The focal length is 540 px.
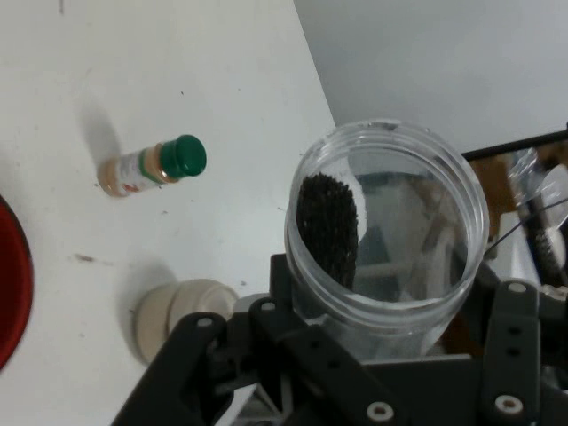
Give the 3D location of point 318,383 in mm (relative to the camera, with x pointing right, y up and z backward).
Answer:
(6, -33, -103)

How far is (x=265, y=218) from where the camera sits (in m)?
0.714

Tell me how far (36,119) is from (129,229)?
0.418 feet

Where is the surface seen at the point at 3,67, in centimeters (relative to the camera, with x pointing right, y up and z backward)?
(-22.7, 11.7, -43.7)

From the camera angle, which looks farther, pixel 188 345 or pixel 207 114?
pixel 207 114

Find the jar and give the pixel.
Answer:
[386,235]

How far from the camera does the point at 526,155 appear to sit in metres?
1.466

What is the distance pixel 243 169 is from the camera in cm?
69.2

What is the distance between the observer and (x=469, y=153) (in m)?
0.999

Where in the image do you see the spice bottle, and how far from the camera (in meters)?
(153, 166), 0.460 meters

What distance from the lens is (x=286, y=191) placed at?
0.772 m

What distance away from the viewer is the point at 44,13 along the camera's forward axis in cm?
47.9

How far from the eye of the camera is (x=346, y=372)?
0.345 ft

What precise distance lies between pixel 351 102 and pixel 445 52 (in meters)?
0.221

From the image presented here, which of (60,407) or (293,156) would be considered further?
(293,156)

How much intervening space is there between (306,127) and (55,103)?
1.482 feet

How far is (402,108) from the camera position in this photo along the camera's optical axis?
114.9 centimetres
